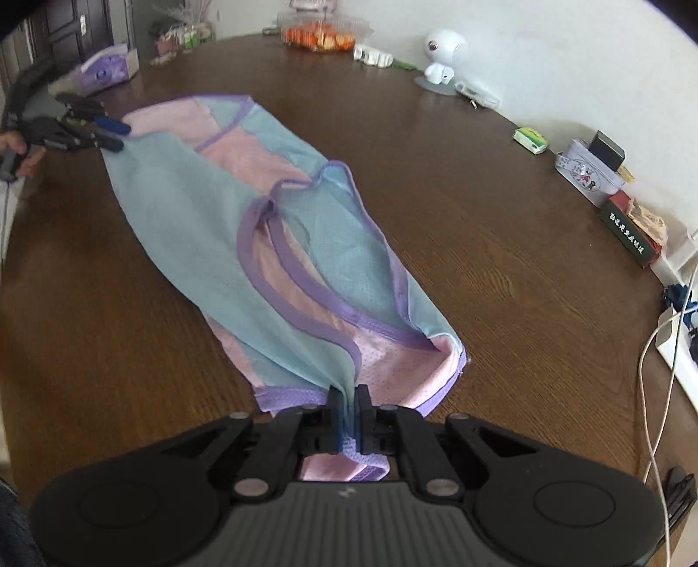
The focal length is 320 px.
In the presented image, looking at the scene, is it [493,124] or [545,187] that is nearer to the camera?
[545,187]

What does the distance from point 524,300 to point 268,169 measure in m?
0.262

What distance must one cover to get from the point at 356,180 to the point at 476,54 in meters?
0.465

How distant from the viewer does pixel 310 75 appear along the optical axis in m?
0.456

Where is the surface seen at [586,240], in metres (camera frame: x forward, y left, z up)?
(0.311, -0.288, 0.092)

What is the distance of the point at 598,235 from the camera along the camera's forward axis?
0.322 m

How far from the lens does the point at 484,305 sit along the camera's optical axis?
241 millimetres

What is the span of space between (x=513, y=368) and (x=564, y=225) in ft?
0.741

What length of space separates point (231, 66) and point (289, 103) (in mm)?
271

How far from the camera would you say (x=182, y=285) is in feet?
0.702

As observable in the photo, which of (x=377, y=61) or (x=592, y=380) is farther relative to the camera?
(x=377, y=61)

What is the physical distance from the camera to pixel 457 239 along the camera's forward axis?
0.273 m

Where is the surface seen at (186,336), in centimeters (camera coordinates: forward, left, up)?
(20.0, 11.1, -1.4)

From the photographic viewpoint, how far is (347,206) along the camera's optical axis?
0.272 meters

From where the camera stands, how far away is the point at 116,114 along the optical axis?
370 mm

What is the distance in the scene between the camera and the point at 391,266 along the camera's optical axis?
241 mm

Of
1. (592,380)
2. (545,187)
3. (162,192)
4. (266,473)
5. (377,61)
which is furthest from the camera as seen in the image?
(377,61)

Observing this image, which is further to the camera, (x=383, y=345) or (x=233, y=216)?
(x=233, y=216)

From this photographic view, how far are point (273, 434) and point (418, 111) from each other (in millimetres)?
490

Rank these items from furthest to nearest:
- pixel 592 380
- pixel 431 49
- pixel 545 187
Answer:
pixel 431 49
pixel 545 187
pixel 592 380

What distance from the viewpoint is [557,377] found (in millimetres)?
215

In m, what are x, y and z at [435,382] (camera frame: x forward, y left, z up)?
(0.191, -0.052, -0.041)

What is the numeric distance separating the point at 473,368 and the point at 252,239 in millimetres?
190
